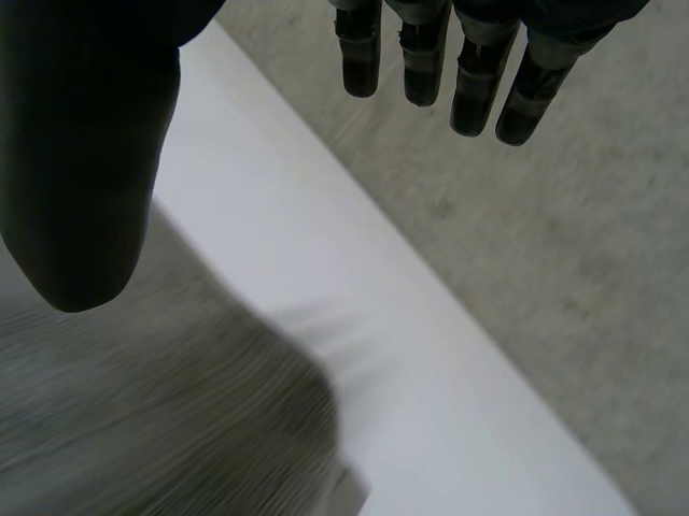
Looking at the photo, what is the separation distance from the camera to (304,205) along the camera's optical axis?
1.586ft

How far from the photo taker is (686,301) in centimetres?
45.7

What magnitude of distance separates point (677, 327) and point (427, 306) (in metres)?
0.271

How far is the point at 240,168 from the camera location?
0.449 meters

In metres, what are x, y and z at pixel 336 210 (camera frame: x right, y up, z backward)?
(-0.006, 0.056, -0.536)

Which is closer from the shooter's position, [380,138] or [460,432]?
[460,432]

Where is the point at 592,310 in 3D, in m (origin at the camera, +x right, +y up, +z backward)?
(0.302, -0.067, -0.506)

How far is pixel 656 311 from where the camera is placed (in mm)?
472

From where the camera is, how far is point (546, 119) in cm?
52.0

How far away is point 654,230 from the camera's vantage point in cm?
46.8

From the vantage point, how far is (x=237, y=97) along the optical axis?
1.906 feet

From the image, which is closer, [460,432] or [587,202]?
[460,432]

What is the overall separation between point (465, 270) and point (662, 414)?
27.3cm

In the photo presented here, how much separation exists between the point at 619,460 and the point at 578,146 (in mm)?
378

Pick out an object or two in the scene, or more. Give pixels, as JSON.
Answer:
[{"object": "towel", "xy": [152, 419]}]

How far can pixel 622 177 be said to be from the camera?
0.482 metres

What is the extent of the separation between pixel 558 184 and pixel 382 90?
28.5cm

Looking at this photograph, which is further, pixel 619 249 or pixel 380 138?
pixel 380 138
